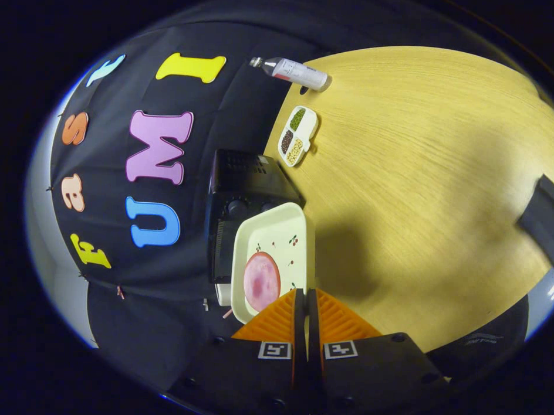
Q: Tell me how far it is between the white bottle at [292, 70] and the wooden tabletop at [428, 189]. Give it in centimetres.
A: 37.6 centimetres
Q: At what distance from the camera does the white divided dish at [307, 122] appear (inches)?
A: 15.9 inches
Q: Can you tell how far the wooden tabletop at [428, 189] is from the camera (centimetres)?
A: 16.5 centimetres
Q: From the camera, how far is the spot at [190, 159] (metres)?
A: 0.760 metres
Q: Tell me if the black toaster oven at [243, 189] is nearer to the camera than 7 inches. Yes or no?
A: No
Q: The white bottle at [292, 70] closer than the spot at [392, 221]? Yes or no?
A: No
